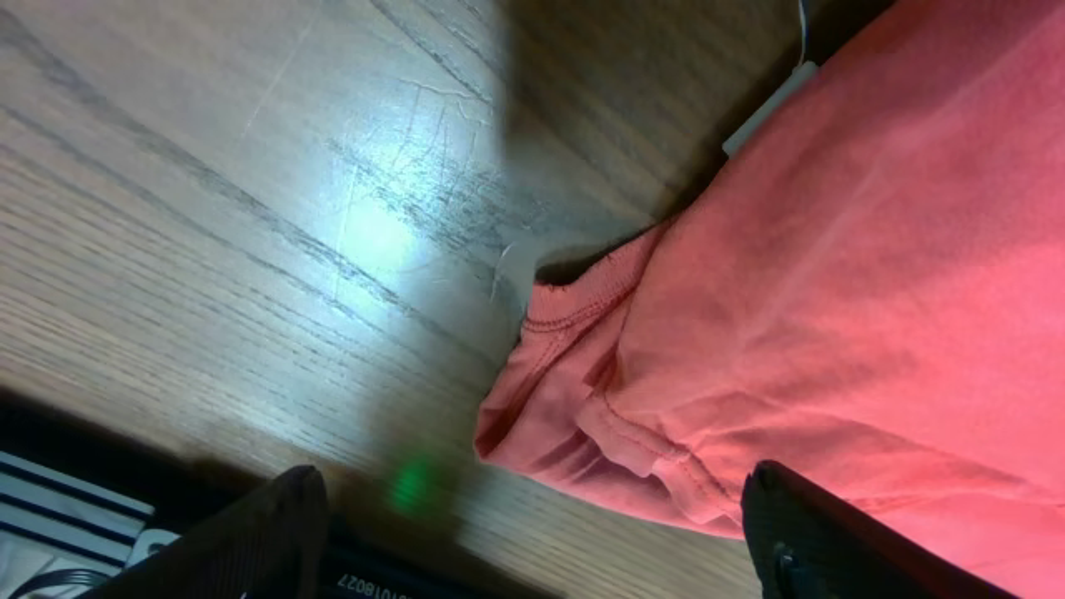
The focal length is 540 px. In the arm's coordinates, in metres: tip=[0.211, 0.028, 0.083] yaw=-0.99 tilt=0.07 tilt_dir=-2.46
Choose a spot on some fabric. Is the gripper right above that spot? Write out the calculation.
Fabric: pixel (819, 330)
Where the gripper would land: (532, 257)
Gap right in the picture ≈ 0.088 m
Gap up in the picture ≈ -0.014 m
Picture right, in the arm's axes = (cos(yaw), sin(yaw)) = (cos(-0.99), sin(-0.99)) = (0.549, -0.836)
Picture up, in the arm's axes = (-sin(yaw), cos(yaw)) = (0.836, 0.549)
Move = gap right * picture right + gap up * picture up = 0.088 * (0.549, -0.836) + (-0.014) * (0.836, 0.549) = (0.037, -0.081) m
Target = tip + move = (0.211, 0.028) + (0.037, -0.081) = (0.248, -0.053) m
Length of the move = sqrt(0.037^2 + (-0.081)^2) = 0.089 m
Lined up (within 0.02 m)? 0.089 >= 0.02, so no
